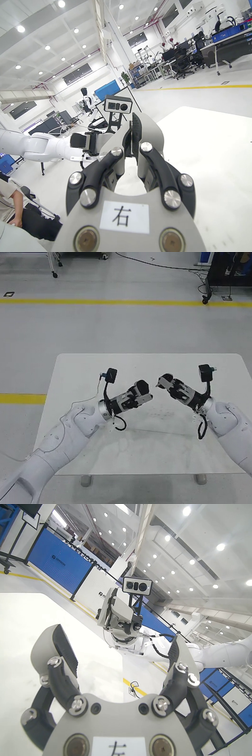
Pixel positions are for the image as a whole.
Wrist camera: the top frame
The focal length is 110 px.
true distance the surface at [51, 49] to the surface at [228, 69] (meters) ... 5.99
depth to the surface at [51, 49] (meters) ... 4.25
the surface at [178, 52] z distance from camera (meters) ... 3.44
camera distance the surface at [77, 92] minus the surface at [127, 57] (meters) ... 1.25
the surface at [228, 69] vs the surface at [176, 140] closest ... surface at [176, 140]
